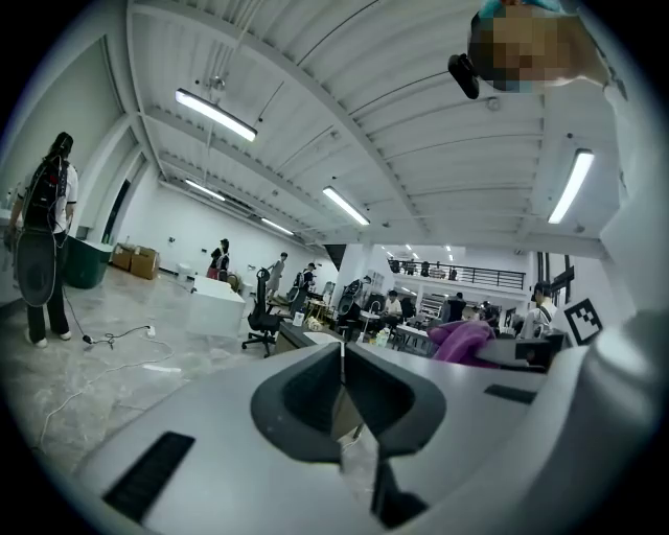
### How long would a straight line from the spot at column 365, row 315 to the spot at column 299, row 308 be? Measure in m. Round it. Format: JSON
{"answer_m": 1.9}

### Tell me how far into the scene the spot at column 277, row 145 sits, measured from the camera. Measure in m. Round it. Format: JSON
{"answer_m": 2.0}

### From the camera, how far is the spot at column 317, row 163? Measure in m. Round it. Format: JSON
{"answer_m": 2.2}

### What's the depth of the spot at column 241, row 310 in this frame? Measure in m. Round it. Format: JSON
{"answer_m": 2.1}

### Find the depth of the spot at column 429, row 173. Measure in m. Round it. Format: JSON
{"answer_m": 1.8}

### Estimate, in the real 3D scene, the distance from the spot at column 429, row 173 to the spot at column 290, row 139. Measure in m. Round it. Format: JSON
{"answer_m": 2.0}

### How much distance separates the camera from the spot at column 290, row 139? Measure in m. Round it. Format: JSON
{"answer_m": 1.8}

